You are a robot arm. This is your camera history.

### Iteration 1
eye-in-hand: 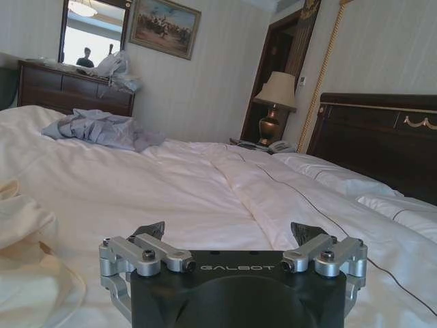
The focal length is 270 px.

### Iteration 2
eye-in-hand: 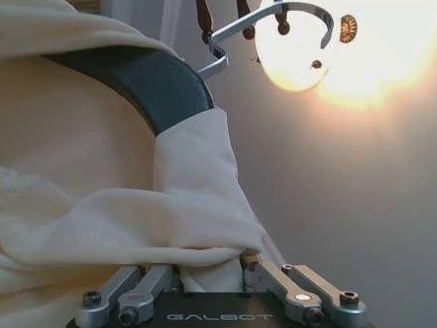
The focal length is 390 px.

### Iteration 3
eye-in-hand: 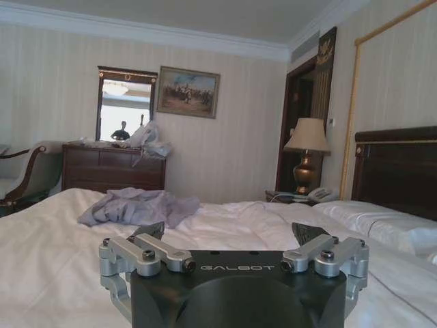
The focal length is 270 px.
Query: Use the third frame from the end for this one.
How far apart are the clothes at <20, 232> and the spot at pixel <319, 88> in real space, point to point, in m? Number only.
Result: 2.46
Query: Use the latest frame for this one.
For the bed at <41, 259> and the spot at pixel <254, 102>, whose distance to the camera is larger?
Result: spot at pixel <254, 102>
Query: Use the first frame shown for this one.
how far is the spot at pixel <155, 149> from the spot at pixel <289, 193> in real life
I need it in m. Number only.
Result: 0.74
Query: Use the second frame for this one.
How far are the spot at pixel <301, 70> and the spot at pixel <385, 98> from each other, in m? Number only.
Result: 0.43
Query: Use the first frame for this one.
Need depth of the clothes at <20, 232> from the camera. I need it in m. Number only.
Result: 0.37
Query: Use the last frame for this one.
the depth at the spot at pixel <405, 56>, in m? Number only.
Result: 1.77
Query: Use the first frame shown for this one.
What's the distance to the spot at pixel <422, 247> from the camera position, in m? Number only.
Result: 0.63
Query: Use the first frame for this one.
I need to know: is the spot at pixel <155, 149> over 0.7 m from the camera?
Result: Yes
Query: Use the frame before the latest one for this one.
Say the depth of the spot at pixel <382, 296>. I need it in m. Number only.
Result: 2.18
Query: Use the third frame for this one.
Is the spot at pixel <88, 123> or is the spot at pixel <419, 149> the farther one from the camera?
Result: spot at pixel <88, 123>
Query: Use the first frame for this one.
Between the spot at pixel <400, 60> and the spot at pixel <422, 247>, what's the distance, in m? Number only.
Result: 1.48
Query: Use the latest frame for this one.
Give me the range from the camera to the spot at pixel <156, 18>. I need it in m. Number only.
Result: 3.25
